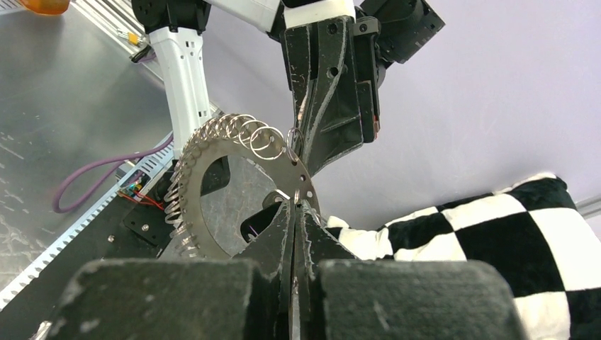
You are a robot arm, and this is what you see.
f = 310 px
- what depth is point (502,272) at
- ~0.596 meters
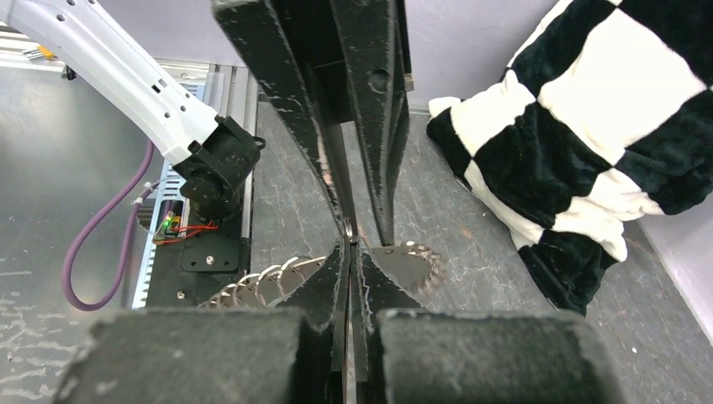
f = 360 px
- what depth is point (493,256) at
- ~0.568 meters
